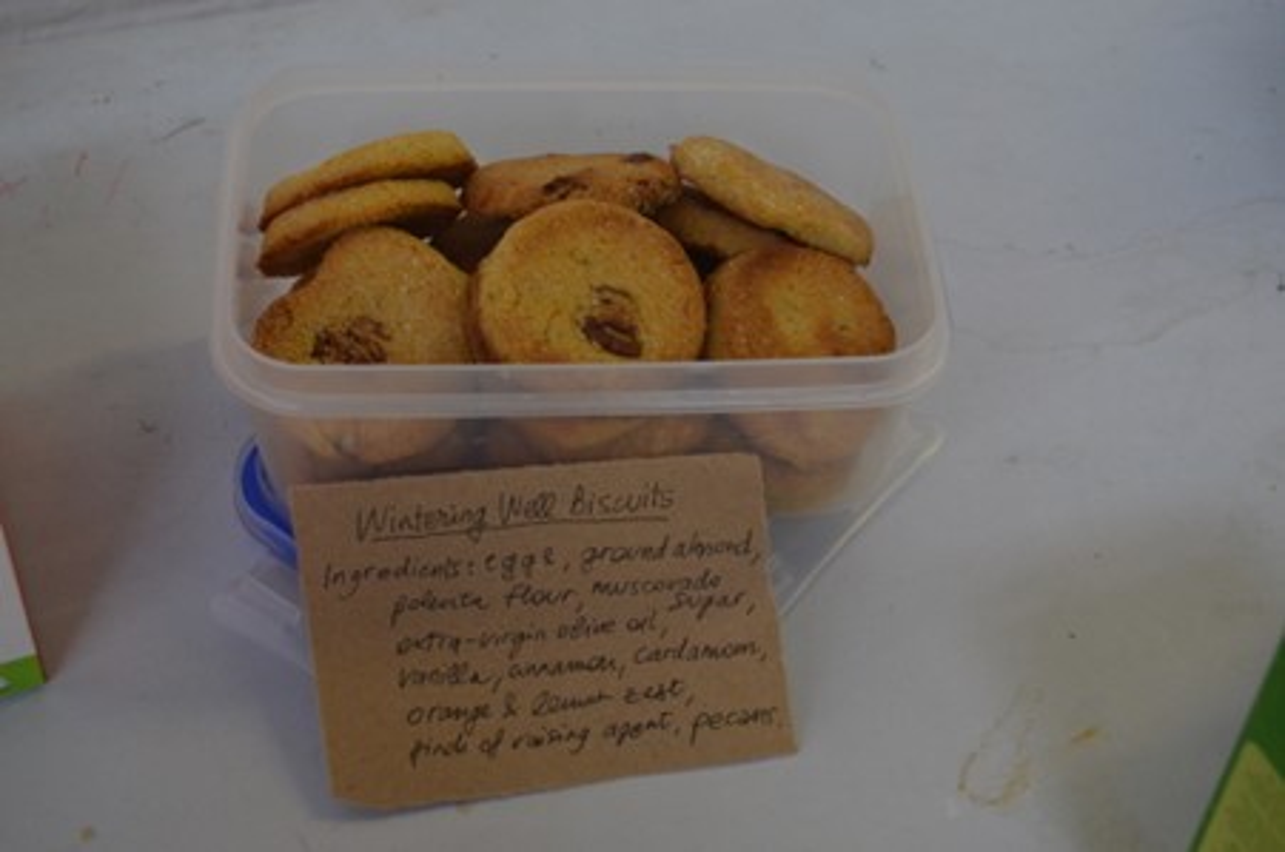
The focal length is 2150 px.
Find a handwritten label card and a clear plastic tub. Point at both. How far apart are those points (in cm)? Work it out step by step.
Handwritten label card: at (542, 628), depth ≈ 53.4 cm
Clear plastic tub: at (594, 394), depth ≈ 51.9 cm
Offset in the image plane ≈ 5.9 cm
Depth offset = 53.4 - 51.9 = 1.5 cm
Straight-line distance = √(offset in the image plane² + depth offset²) = √(5.9² + 1.5²) = 6.1 cm
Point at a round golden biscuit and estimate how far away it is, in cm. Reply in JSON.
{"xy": [585, 292], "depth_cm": 54.2}
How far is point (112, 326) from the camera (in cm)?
64.2
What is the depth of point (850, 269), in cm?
56.6
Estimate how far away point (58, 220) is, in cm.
67.3
